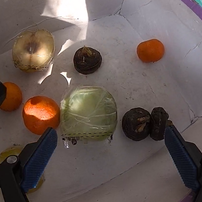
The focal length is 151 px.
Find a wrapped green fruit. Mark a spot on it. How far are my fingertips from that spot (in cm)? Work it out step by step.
Where the fingertips would meet: at (112, 130), depth ≈ 12.9 cm
Wrapped green fruit: at (88, 112), depth ≈ 15.2 cm
Forward = object depth − fingertip depth = 15.2 − 12.9 = 2.3 cm
Right of the fingertips ≈ -2.5 cm
Down from the fingertips ≈ -1.3 cm
Total distance = √(forward² + right² + down²) = √(2.3² + (-2.5)² + (-1.3)²) = 3.6 cm
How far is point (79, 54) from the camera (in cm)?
19.8
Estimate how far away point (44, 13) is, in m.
0.197
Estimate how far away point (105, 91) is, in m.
0.162
